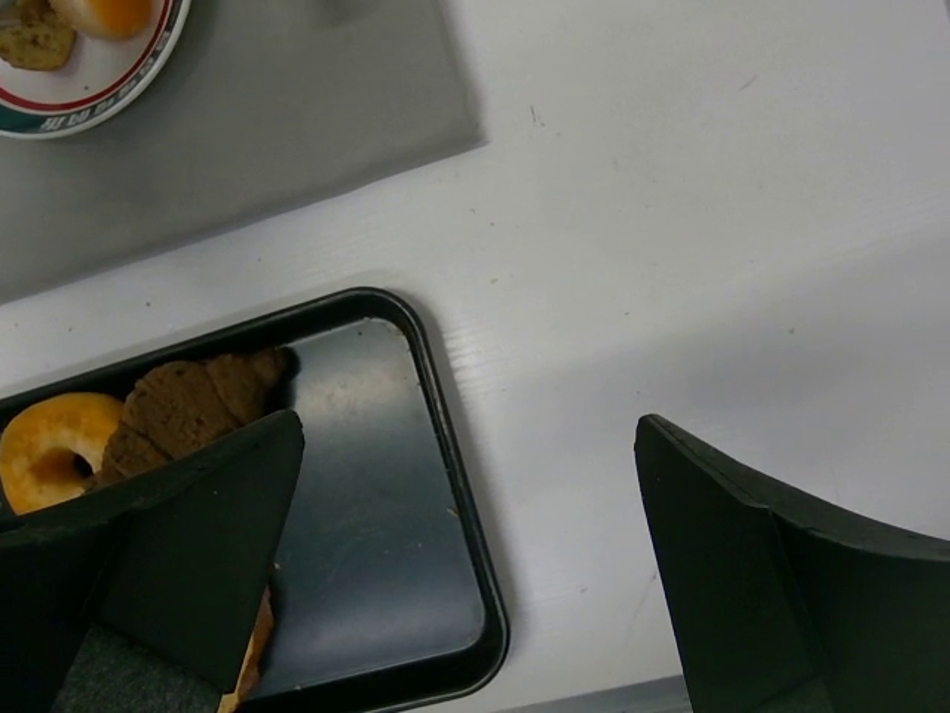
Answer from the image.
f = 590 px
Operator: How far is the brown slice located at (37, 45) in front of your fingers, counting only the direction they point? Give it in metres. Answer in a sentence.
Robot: The fingertips would draw even with the brown slice located at (37, 45) after a forward move of 0.285 m.
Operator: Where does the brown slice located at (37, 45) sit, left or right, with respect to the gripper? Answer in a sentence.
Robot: Relative to the end effector, the brown slice located at (37, 45) falls on the left.
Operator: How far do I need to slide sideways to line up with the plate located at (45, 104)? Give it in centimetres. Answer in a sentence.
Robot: The horizontal offset in the image from the tool tip to the plate located at (45, 104) is 27.3 cm left.
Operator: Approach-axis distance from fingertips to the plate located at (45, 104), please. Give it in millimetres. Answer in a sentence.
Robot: The remaining forward travel before the fingers are even with the plate located at (45, 104) is 267 mm.
